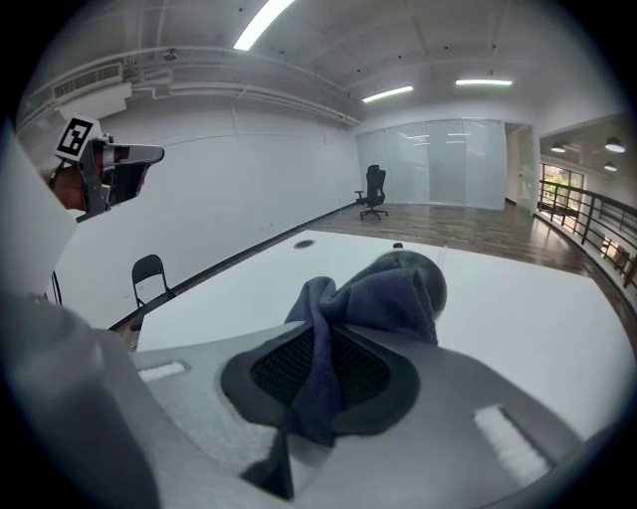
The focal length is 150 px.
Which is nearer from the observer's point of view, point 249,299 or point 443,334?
point 443,334

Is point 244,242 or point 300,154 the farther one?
point 300,154

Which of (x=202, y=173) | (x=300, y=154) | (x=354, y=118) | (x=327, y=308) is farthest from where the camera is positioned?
(x=354, y=118)

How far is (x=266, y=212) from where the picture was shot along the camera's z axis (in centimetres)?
256.5

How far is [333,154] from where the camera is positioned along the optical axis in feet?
11.369

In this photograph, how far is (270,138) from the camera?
224.7 centimetres

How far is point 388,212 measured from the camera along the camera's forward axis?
3185mm

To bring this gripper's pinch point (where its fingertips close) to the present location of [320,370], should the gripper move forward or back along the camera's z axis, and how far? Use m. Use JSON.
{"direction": "back", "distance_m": 0.023}

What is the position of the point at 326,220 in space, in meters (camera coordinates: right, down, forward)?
(0.059, -0.741, 3.475)

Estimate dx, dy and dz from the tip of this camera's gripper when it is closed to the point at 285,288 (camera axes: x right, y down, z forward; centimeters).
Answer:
(-6.5, 1.5, 15.9)

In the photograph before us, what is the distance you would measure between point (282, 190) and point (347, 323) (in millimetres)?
3000

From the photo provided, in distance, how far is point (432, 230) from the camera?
1.984 metres

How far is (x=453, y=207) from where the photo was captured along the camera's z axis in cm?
285.9

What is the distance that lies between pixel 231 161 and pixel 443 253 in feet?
8.988

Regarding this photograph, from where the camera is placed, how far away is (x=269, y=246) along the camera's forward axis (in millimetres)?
2593

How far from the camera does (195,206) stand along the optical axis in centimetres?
168.7

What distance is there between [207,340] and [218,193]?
2439mm

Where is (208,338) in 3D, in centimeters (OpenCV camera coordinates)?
(-17.9, 13.4, 17.9)

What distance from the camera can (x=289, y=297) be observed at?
0.242 m

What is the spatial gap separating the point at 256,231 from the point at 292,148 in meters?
1.794

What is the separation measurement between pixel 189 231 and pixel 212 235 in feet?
1.123

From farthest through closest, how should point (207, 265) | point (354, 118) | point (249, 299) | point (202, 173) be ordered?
point (354, 118)
point (207, 265)
point (202, 173)
point (249, 299)

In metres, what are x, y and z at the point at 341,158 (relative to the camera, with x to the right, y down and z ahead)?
(0.471, -2.530, 3.682)

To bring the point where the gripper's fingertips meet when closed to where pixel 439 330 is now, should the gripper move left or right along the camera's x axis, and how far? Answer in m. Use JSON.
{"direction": "right", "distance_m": 0.137}

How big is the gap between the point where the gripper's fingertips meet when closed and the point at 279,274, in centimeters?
22.6

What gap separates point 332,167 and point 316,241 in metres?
3.753

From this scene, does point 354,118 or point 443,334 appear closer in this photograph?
point 443,334
